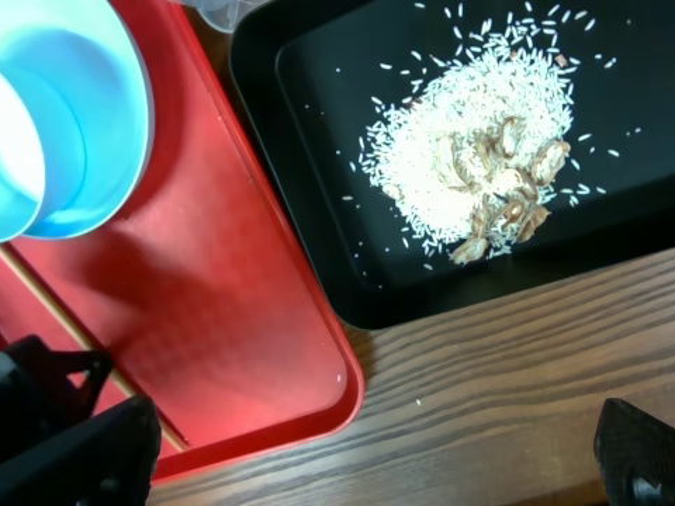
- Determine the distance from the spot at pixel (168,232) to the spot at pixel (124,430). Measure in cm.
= 26.3
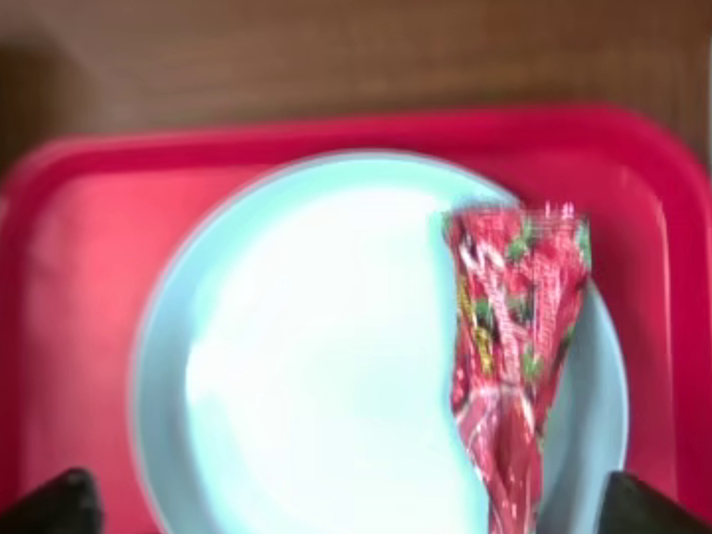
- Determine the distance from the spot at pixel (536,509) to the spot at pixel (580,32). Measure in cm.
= 18.3
